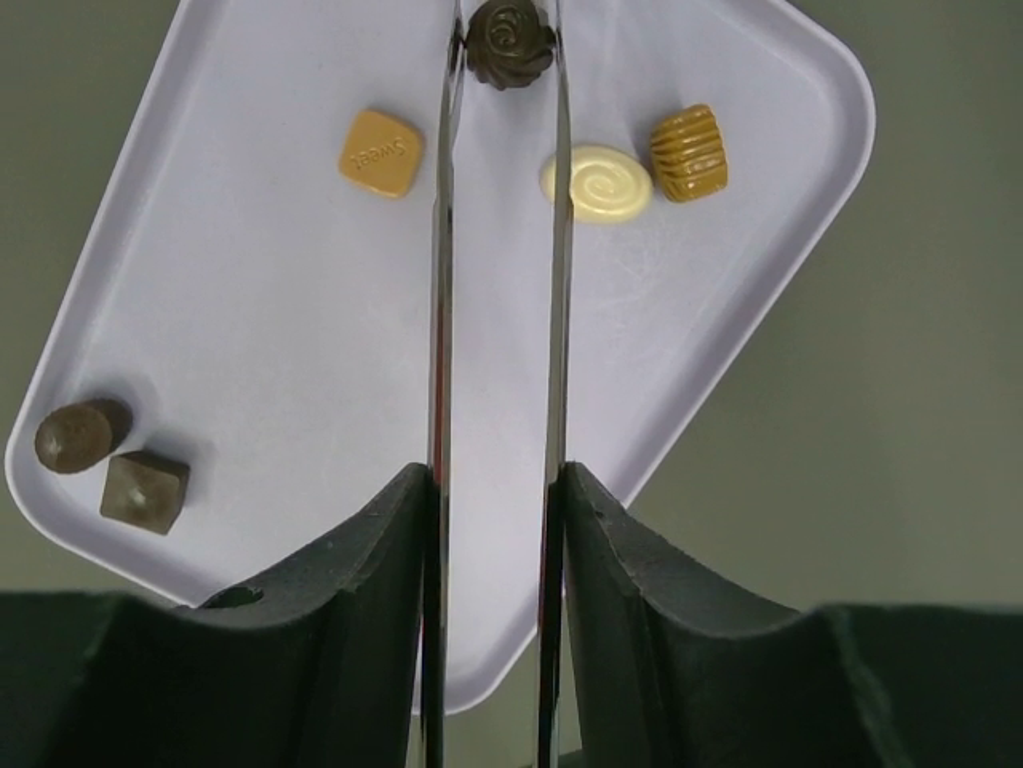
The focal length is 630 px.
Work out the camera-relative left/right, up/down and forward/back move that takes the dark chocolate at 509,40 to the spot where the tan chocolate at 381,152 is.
4.4 cm to the left, 2.6 cm down and 2.2 cm forward
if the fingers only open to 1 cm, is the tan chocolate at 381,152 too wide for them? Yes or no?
Yes
